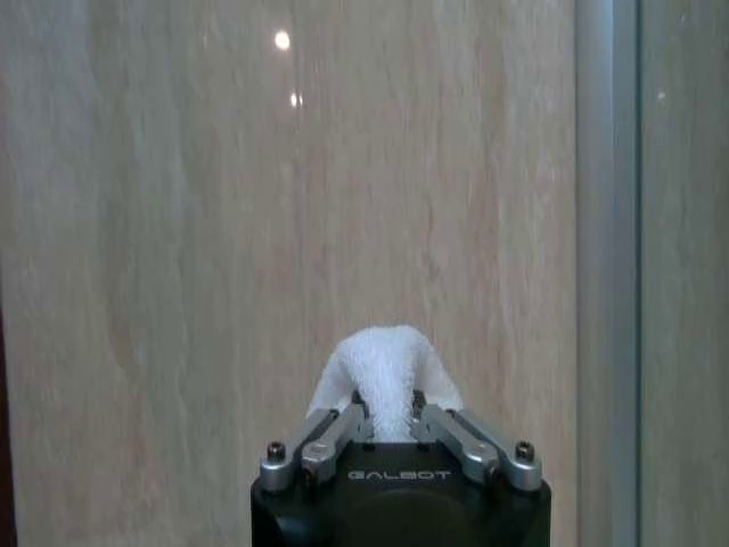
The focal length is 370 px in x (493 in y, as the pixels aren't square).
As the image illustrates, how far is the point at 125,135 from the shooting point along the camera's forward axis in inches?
11.08

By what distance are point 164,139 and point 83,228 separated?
3.18 inches

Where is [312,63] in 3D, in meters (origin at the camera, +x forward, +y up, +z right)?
(0.287, 0.126, -0.042)

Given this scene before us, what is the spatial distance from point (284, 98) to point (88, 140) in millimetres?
152

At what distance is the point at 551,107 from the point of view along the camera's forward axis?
0.297 m

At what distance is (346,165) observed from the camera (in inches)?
11.48

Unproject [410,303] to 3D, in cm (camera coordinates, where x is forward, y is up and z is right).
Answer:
(29.9, -1.6, 3.6)

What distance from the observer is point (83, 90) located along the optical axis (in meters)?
0.279

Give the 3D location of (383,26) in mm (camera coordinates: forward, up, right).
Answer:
(290, 149, 14)

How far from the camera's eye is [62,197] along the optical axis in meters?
0.280

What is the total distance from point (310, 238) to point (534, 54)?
214mm

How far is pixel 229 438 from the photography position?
29.2 cm

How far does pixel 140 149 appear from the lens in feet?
0.927

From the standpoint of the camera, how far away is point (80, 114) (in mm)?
279

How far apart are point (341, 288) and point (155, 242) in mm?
147

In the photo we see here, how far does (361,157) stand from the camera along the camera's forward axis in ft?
0.958

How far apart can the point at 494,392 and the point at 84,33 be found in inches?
15.12

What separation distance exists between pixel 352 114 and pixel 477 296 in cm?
14.9
